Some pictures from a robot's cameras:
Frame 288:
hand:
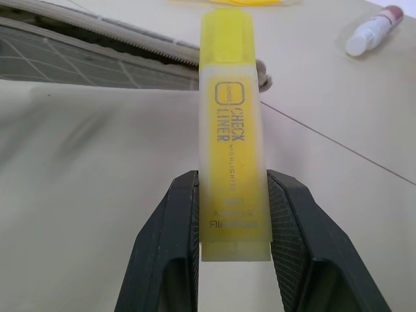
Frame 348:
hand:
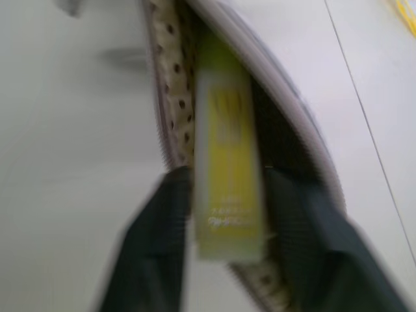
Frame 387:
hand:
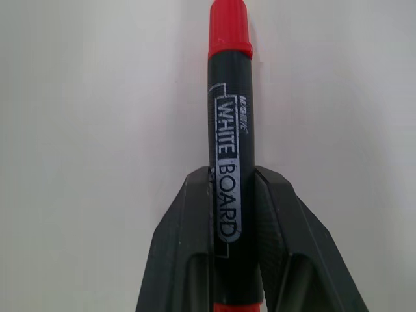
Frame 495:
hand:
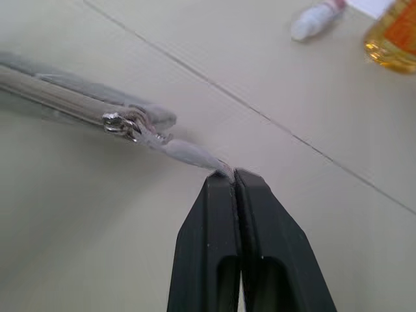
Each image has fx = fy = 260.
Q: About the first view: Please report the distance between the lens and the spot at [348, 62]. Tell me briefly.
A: 34.1 centimeters, roughly.
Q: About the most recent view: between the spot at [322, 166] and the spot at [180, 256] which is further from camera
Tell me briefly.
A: the spot at [322, 166]
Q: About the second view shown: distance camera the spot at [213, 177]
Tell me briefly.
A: Maybe 9.1 centimeters.
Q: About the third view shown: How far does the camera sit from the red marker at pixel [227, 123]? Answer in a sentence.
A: It's about 8.6 centimeters away.
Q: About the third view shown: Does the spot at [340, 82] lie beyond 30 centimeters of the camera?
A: no
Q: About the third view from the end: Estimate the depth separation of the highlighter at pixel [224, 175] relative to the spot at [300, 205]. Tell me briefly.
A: Looks like 2.3 centimeters.
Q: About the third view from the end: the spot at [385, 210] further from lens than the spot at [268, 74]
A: yes
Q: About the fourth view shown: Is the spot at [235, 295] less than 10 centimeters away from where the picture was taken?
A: yes
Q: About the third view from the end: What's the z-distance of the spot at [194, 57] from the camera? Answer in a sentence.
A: That's 11.1 centimeters.
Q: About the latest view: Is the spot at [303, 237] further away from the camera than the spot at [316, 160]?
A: no
